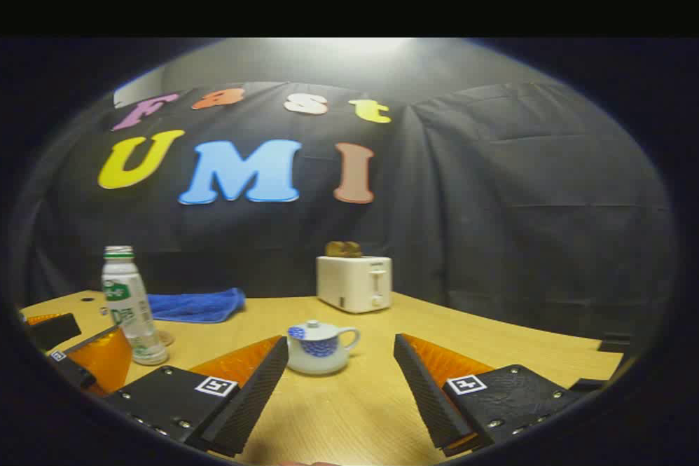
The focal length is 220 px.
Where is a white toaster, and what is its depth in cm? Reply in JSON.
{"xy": [353, 277], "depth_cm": 51.6}
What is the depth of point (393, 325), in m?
0.435
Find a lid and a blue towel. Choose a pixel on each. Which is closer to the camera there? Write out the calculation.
Lid: pixel (309, 331), depth ≈ 25.9 cm
Blue towel: pixel (206, 309), depth ≈ 46.4 cm
Comparison: 25.9 < 46.4
Closer to the camera: lid
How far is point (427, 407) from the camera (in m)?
0.071
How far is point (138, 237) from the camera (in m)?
0.548
